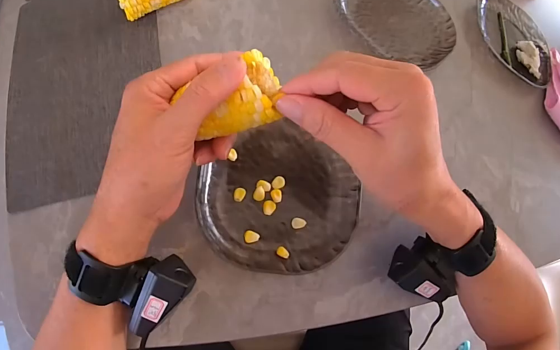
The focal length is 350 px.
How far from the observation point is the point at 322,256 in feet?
0.989

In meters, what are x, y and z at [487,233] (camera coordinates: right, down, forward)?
(0.169, 0.040, 0.238)

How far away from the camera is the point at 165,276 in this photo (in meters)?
0.227

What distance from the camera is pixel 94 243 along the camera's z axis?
21.0cm

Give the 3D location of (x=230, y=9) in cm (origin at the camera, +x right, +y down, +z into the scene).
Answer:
(-4.9, -18.9, 35.7)

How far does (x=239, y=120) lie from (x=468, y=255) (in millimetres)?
204

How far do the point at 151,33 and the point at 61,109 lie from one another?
130 millimetres

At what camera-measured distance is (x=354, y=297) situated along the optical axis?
12.21 inches

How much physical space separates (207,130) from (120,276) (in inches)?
4.80

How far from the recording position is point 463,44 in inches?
15.12

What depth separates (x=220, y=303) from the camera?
300 mm

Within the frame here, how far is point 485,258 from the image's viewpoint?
240 mm

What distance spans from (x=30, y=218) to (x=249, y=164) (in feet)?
0.785

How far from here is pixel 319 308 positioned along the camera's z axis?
0.996ft

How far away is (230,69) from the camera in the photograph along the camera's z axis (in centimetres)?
20.6

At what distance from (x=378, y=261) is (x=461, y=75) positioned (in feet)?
0.818

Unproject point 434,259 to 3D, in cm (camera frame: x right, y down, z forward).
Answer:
(13.2, 6.5, 26.3)
